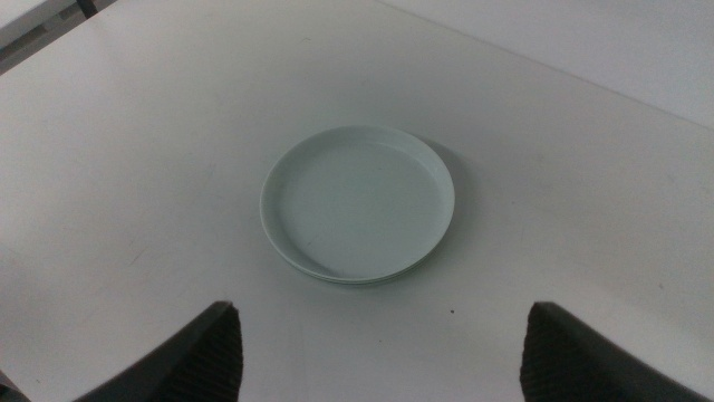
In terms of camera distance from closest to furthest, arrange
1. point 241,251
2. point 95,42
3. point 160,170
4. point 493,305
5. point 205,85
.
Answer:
1. point 493,305
2. point 241,251
3. point 160,170
4. point 205,85
5. point 95,42

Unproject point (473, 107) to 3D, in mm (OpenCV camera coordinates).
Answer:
(143, -110, 581)

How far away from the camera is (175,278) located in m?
0.472

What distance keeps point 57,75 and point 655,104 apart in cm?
73.2

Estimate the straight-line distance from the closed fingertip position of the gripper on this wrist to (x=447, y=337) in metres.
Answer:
0.322

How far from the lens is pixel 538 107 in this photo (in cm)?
57.5

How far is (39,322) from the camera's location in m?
0.454

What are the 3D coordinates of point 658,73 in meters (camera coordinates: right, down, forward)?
(0.337, -0.142, 0.551)

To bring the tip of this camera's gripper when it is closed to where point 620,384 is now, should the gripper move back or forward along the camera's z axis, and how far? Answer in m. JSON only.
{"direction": "back", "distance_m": 0.038}

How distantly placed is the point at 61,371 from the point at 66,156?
254mm

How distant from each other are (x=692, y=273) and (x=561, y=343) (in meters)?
0.433

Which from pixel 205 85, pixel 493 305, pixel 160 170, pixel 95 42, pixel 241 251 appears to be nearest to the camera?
pixel 493 305

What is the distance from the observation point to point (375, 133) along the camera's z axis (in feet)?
1.800

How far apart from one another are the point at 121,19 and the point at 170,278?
17.82 inches

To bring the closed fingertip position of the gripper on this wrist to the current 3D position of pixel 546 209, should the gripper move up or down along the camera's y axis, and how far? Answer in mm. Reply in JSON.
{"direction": "up", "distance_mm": 26}

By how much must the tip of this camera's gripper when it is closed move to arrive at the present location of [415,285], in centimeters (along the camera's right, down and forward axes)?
(5.2, 4.1, 33.4)

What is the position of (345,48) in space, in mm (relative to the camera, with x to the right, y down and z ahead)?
(-6, -203, 661)

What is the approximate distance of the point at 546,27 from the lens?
595mm

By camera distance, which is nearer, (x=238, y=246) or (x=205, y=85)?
(x=238, y=246)

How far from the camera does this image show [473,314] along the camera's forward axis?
0.433 meters

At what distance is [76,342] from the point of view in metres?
0.440

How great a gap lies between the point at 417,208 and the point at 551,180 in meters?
0.141

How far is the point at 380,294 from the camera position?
1.476 feet

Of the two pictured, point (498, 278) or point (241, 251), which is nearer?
point (498, 278)

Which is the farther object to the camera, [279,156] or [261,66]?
[261,66]

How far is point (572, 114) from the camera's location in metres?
0.565

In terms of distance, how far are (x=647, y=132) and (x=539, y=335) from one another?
526mm
